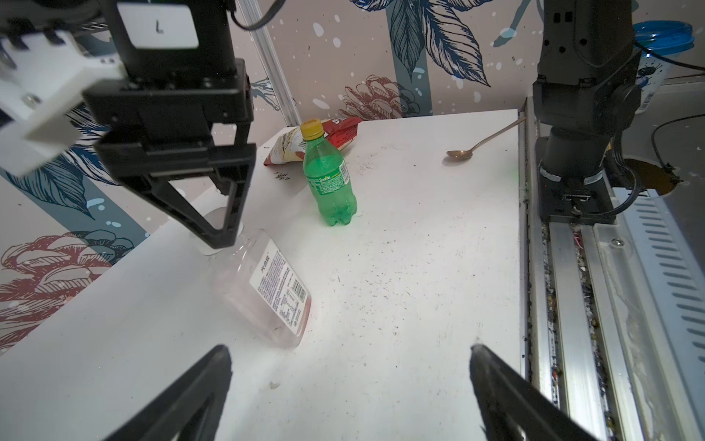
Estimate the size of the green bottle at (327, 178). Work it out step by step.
Physical span ≈ 15.9 cm
Opposite edges: (309, 122), (343, 224)
Span in pixels = sqrt((343 - 309)^2 + (224 - 122)^2) = 108 px
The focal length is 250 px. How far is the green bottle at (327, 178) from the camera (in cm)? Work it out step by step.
Depth = focal length * physical span / span in pixels = 250 * 15.9 / 108 = 36.8 cm
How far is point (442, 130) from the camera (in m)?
0.572
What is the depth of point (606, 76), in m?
0.246
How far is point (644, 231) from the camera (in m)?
0.276
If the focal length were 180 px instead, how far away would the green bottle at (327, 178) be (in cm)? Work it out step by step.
Depth = focal length * physical span / span in pixels = 180 * 15.9 / 108 = 26.5 cm
